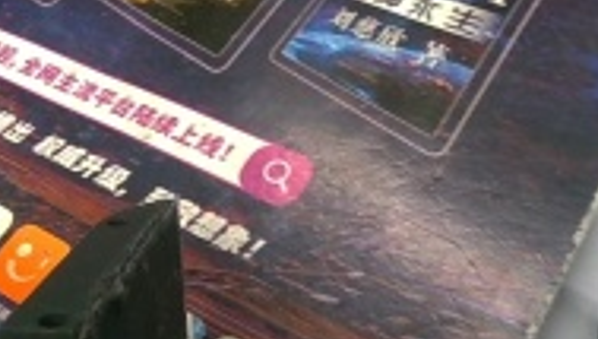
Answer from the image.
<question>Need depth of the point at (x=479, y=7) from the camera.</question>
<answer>13.2 centimeters</answer>
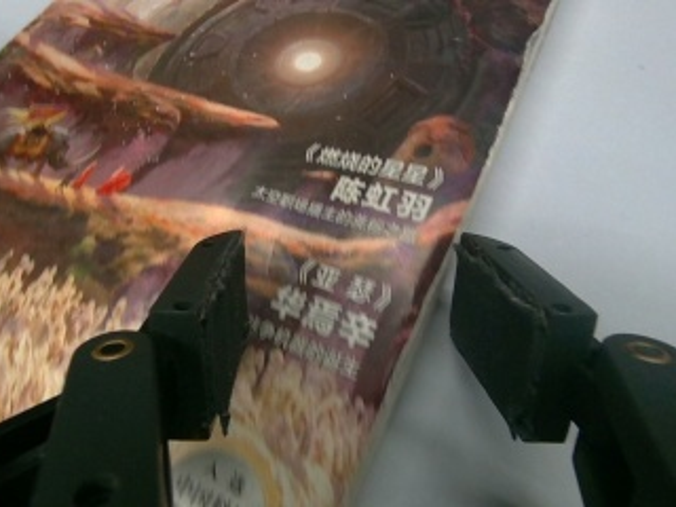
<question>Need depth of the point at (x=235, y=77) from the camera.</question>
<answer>14.6 centimeters</answer>
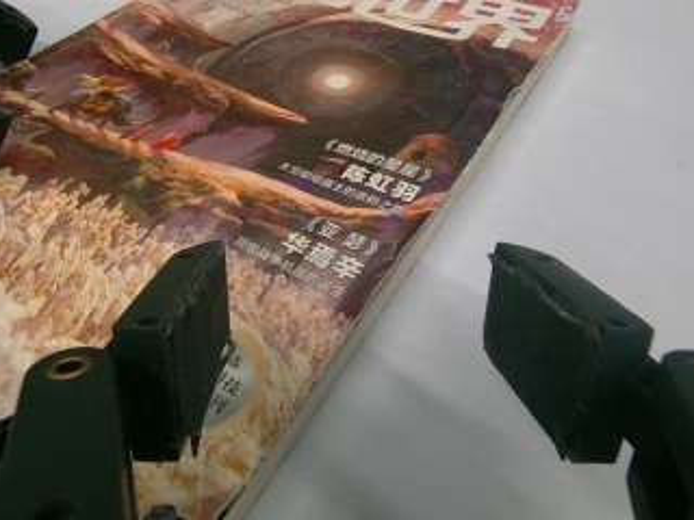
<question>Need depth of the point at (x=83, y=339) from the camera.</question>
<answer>12.3 centimeters</answer>
